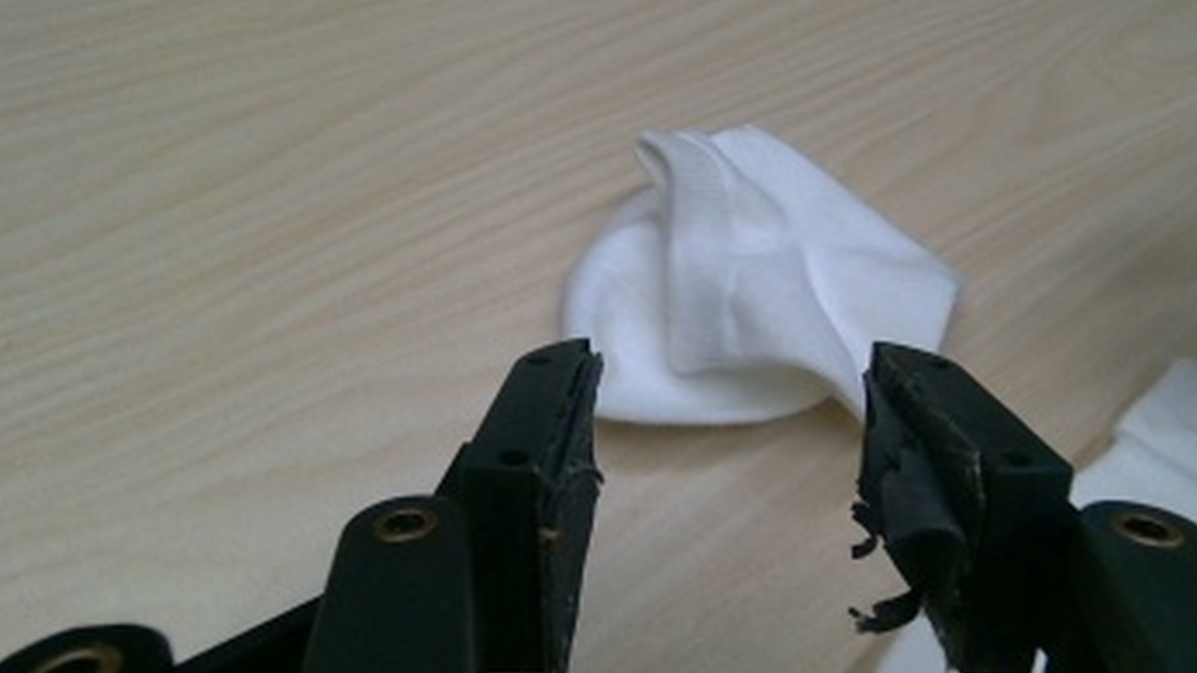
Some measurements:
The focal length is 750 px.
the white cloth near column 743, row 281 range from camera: 17.1 cm.
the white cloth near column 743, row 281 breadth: 9.6 cm.
